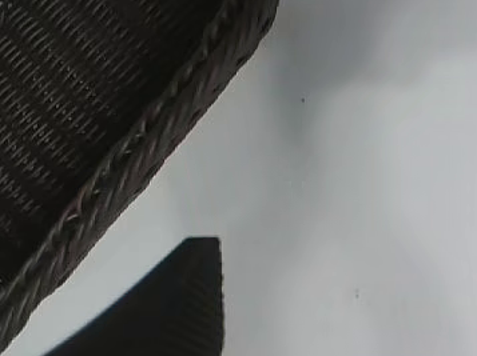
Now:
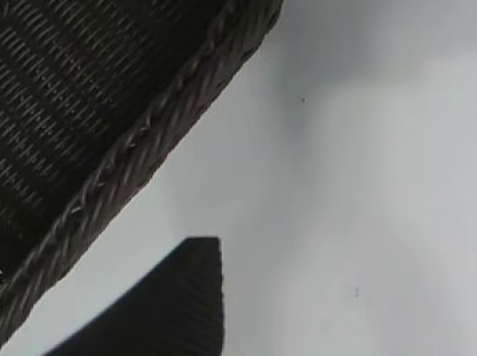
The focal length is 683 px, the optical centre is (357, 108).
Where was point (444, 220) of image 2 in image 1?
[443, 223]
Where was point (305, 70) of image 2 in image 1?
[302, 73]
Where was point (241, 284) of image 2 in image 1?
[240, 290]
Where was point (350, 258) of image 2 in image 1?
[350, 261]
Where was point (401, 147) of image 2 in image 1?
[399, 150]
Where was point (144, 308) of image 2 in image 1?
on the gripper
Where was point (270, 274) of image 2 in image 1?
[269, 279]
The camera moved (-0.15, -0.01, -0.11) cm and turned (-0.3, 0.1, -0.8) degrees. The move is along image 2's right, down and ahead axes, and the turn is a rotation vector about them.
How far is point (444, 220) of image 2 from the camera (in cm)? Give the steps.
Match in image 1: (443, 223)
Lens distortion: small
Without the rotation = (443, 223) rotated by (0.3, -0.1, 0.8) degrees = (440, 220)
Parallax in x = 440 - 444 = -4 px, too small to triangulate
Depth by eye ≈ 30.4 cm
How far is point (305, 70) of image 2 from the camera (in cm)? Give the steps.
Match in image 1: (302, 73)
Lens distortion: small
Without the rotation = (302, 73) rotated by (0.3, -0.1, 0.8) degrees = (301, 69)
Parallax in x = 301 - 305 = -4 px, too small to triangulate
Depth by eye ≈ 32.2 cm
